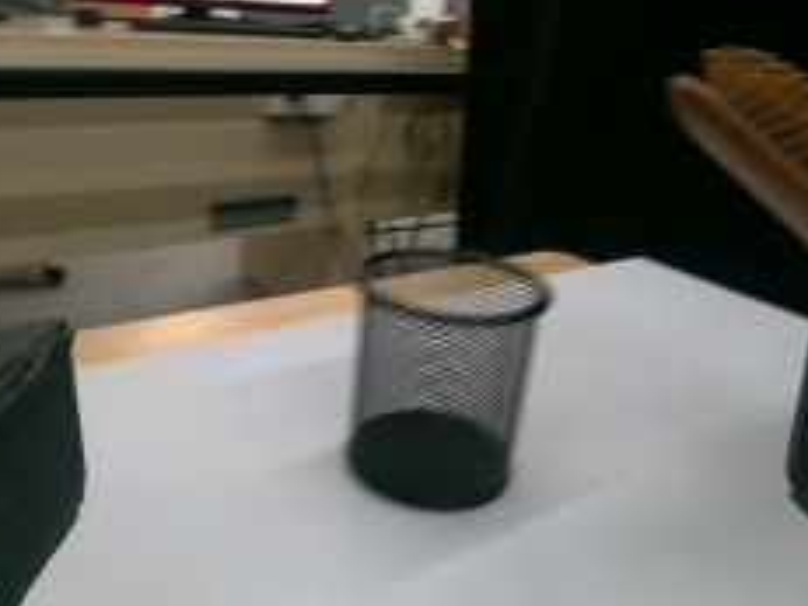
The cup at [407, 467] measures 7.2 cm across.
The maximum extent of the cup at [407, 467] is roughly 12.4 cm.
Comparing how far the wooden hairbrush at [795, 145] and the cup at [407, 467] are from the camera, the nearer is the wooden hairbrush.
